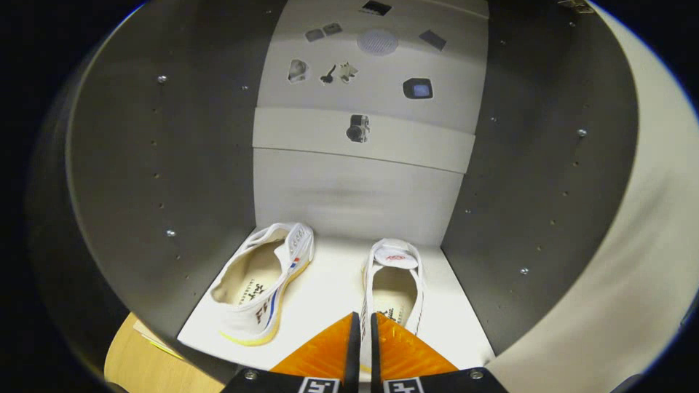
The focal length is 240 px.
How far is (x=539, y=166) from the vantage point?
0.603ft

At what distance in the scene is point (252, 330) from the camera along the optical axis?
184 millimetres

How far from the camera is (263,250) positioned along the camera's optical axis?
27.8 centimetres

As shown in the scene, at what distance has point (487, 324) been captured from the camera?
21.5 centimetres

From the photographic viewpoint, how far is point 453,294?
292 mm

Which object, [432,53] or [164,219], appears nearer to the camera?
[164,219]

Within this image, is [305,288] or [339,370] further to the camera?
[305,288]

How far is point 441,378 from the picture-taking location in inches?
2.20

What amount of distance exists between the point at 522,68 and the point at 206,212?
45.3 cm

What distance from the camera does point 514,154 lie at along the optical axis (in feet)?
0.758

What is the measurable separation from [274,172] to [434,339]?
36.6cm

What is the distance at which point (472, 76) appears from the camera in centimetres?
30.6

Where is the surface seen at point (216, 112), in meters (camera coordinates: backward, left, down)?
(-0.248, 0.166, -0.123)

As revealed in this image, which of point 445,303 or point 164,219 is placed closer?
point 164,219

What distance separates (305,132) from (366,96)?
11.3cm

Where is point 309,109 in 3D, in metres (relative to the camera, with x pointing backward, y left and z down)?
(-0.348, 0.063, -0.156)

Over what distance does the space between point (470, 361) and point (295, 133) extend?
43.2cm
